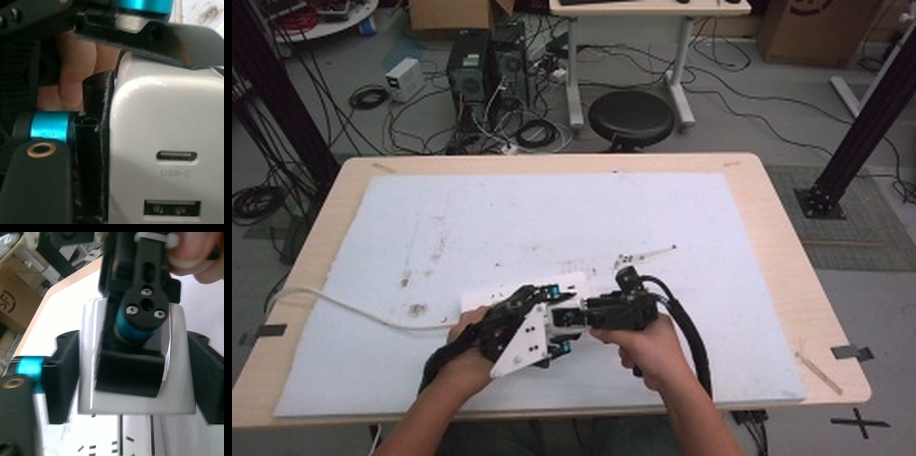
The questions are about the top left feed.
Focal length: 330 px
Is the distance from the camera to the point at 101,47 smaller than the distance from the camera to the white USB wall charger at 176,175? No.
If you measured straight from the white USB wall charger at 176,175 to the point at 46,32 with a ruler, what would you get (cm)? 6.9
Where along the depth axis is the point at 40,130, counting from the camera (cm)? 9.3
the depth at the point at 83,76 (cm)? 16.4
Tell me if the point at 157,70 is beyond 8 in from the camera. No.
